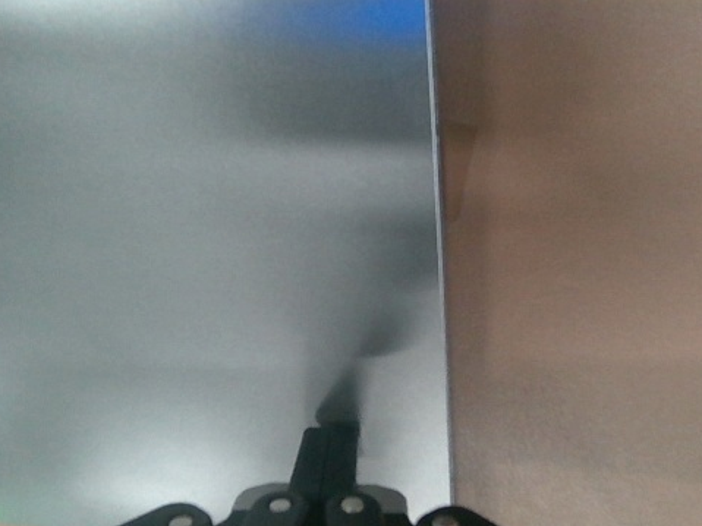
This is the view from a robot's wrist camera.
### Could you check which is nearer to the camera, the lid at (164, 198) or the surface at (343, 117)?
surface at (343, 117)

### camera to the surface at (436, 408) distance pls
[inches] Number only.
5.9

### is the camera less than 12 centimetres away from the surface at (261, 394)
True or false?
False.

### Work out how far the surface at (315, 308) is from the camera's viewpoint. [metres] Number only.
0.146

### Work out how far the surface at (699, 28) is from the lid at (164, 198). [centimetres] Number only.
12.2

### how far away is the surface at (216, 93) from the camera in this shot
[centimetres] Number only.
12.6

